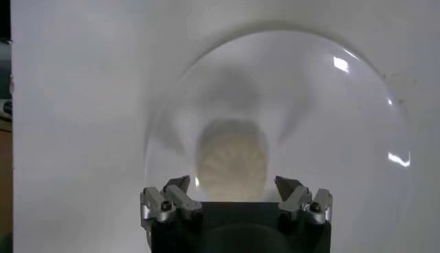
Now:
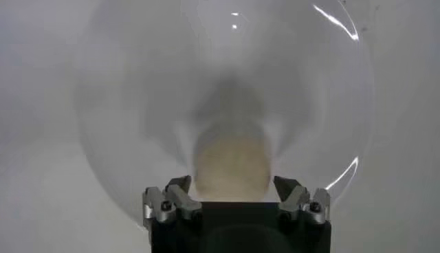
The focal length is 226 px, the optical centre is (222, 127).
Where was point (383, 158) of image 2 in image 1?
[418, 222]
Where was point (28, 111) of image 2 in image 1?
[100, 177]
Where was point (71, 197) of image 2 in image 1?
out of view
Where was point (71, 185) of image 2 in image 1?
[135, 244]
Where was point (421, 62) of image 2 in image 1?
out of view
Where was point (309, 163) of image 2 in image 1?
[349, 226]
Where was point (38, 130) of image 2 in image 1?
[108, 194]
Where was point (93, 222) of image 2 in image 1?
out of view
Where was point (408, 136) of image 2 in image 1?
out of view
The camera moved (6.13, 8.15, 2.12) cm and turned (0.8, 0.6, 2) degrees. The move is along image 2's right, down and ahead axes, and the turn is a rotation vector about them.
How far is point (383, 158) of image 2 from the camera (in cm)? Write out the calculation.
In image 1: (418, 222)
Lens distortion: small
Without the rotation = (418, 222) rotated by (-0.8, -0.6, -2) degrees = (418, 218)
Parallax in y = 218 - 158 = 60 px
Pixels from centre = 218 - 127 = 91 px
Depth = (focal length × move down - pixels from centre × move ahead) / parallax = (226 × 8.15 - 91 × 2.12) / 60 = (1841.9 - 192.92) / 60 = 1648.98 / 60 = 27.5 cm
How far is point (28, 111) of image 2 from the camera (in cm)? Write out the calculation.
In image 1: (100, 177)
Lens distortion: small
Without the rotation = (100, 177) rotated by (-0.8, -0.6, -2) degrees = (98, 185)
Parallax in y = 185 - 111 = 74 px
Pixels from centre = 185 - 127 = 58 px
Depth = (focal length × move down - pixels from centre × move ahead) / parallax = (226 × 8.15 - 58 × 2.12) / 74 = (1841.9 - 122.96) / 74 = 1718.94 / 74 = 23.2 cm
